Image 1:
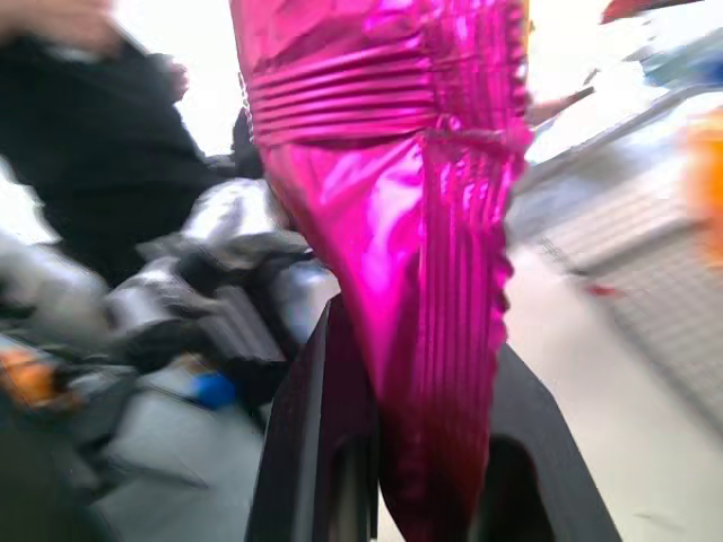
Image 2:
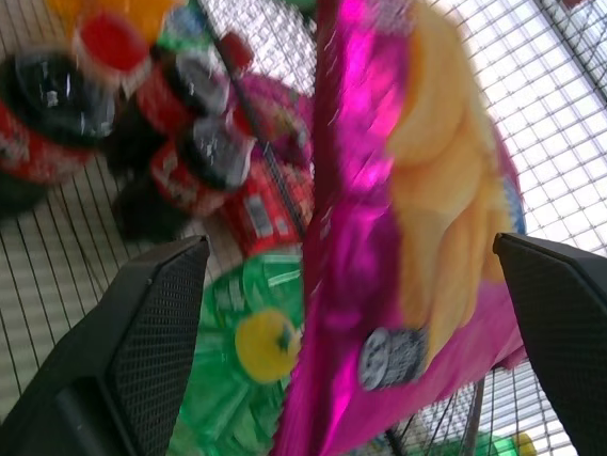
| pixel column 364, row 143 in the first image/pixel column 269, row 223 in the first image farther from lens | Pixel column 269, row 223 in the first image |
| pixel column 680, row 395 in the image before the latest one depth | 27.7 cm |
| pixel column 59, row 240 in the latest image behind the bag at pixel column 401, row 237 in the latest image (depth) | 19.5 cm |
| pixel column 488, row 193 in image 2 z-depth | 13.6 cm |
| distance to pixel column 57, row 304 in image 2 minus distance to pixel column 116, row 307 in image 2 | 20.7 cm |
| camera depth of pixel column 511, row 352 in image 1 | 7.0 cm |
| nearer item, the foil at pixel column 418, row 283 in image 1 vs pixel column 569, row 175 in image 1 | The foil at pixel column 418, row 283 in image 1 |
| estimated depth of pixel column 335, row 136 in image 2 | 9.8 cm |
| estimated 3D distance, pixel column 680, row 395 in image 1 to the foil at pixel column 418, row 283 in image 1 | 30.3 cm |
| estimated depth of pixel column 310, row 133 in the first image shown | 7.1 cm |
